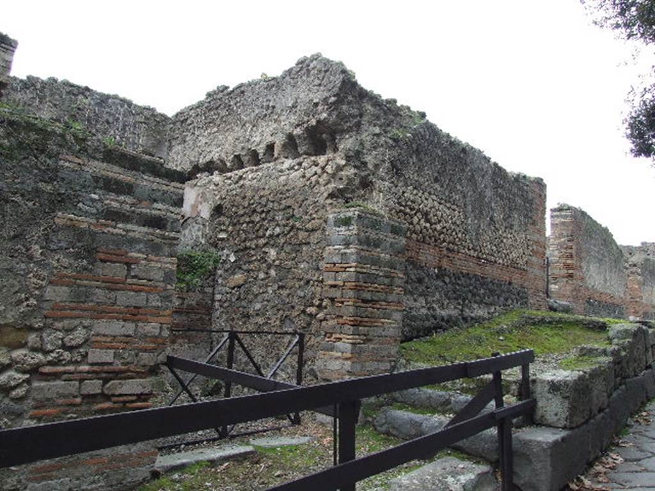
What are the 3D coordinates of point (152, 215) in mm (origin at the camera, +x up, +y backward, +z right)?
(238, -3992, -1386)

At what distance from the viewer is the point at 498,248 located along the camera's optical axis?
9.54 m

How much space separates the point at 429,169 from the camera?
769 cm

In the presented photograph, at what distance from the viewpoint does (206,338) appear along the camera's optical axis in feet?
25.2

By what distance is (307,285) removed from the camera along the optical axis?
21.2 ft

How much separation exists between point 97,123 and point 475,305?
7.49m

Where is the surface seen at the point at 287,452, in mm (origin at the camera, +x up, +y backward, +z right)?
(-1969, -4805, -381)

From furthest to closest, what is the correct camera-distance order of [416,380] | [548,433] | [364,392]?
1. [548,433]
2. [416,380]
3. [364,392]

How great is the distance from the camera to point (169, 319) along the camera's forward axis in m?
4.00

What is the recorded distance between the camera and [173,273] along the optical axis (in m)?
4.06

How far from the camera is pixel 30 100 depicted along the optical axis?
27.8 feet

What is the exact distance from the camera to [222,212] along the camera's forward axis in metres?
8.16

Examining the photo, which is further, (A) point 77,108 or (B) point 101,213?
(A) point 77,108

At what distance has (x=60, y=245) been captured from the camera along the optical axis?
3535 millimetres

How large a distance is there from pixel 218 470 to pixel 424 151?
5254mm

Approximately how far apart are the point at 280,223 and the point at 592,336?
18.0ft

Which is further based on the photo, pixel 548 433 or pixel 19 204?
pixel 548 433

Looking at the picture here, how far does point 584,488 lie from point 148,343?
370cm

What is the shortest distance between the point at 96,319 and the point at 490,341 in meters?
5.72

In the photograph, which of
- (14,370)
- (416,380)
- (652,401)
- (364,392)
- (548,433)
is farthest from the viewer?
(652,401)

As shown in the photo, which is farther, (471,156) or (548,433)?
(471,156)

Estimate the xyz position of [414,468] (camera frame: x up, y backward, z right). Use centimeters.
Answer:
(-183, -413, 72)

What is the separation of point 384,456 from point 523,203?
9.45m
